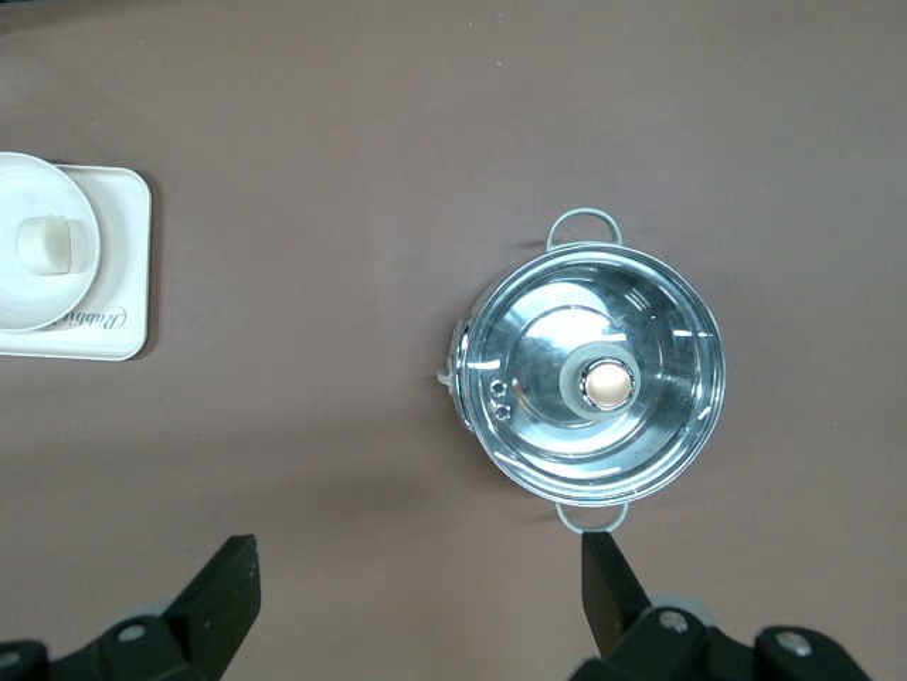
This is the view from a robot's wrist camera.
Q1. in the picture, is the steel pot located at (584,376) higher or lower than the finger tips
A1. higher

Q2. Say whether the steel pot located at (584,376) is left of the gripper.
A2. nope

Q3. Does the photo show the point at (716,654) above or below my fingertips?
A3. below

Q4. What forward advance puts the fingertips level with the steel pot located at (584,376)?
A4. 298 mm

